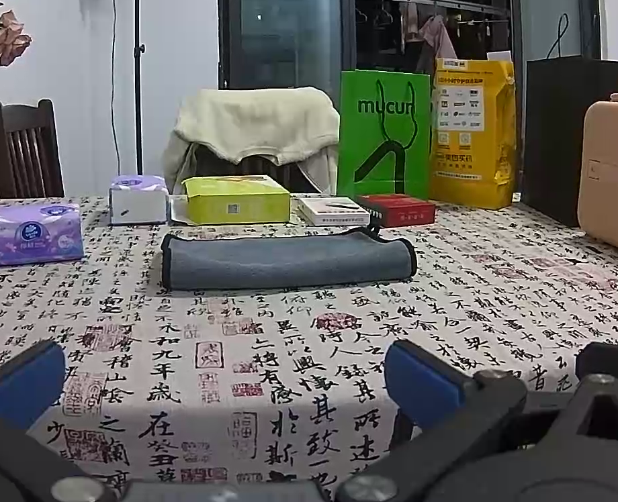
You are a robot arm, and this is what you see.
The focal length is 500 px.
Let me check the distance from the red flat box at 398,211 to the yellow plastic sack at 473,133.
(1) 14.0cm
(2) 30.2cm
(2) 30.2cm
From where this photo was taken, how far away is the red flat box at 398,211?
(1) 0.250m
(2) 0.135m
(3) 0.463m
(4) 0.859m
(4) 0.859m
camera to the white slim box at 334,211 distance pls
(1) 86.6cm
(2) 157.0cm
(1) 86.6cm
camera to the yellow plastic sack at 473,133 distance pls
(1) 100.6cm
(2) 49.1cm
(1) 100.6cm
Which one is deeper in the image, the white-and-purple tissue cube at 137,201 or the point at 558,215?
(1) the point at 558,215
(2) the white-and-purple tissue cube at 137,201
(1) the point at 558,215
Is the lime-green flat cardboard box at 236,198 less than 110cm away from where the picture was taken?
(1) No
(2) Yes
(2) Yes
